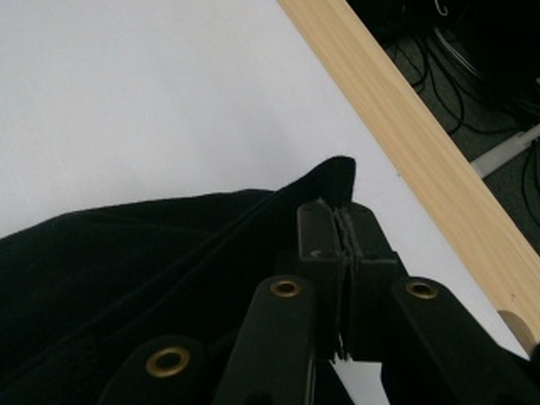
- Looking at this photo, would you say the point at x=61, y=44 is nearer to the camera than the point at x=515, y=156?
- yes
- Which is farther out, the point at x=356, y=142 or the point at x=505, y=117?
- the point at x=505, y=117
- What depth does the camera see the point at x=523, y=221 at?
- about 1.23 metres
- How much distance separates the camera from the point at x=279, y=292?
- about 0.07 metres
- What's the camera depth reading for the point at x=515, y=157?
- about 1.35 metres
- Say how far the point at x=356, y=142 is from the point at x=523, y=221.
- about 1.29 metres
